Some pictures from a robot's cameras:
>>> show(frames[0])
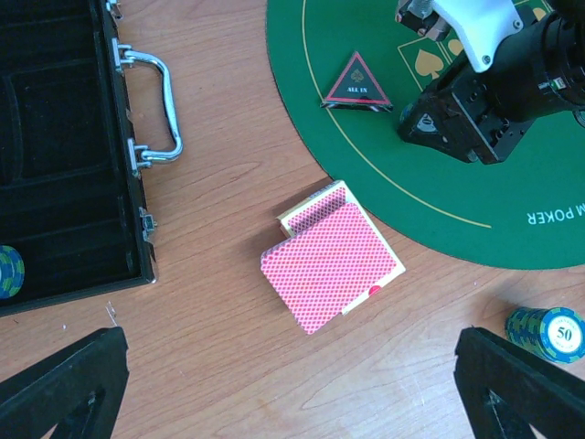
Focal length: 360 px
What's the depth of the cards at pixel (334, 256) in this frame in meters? Depth: 0.277 m.
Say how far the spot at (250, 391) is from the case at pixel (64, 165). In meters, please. I'd say 0.241 m.
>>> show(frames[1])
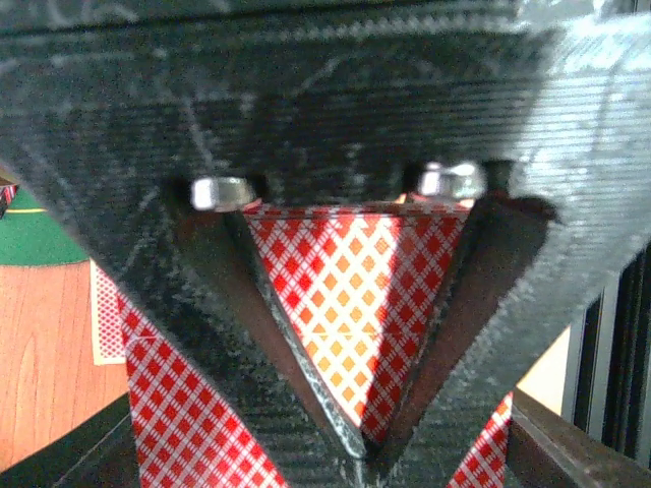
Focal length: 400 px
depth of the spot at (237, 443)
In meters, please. Roughly 0.067 m from the viewpoint.
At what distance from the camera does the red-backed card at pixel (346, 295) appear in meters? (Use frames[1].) Its depth is about 0.064 m.
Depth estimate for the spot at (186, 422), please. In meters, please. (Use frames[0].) 0.276 m.
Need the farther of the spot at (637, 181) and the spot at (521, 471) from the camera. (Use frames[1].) The spot at (521, 471), by depth.
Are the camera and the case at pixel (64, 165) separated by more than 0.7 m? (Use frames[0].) No
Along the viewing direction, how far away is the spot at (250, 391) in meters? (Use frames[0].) Depth: 0.284 m.
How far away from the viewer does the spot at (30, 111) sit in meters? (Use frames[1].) It's roughly 0.034 m from the lens.
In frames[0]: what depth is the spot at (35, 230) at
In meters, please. Its depth is about 0.278 m.
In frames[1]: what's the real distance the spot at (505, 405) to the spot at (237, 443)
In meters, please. Somewhere around 0.046 m.
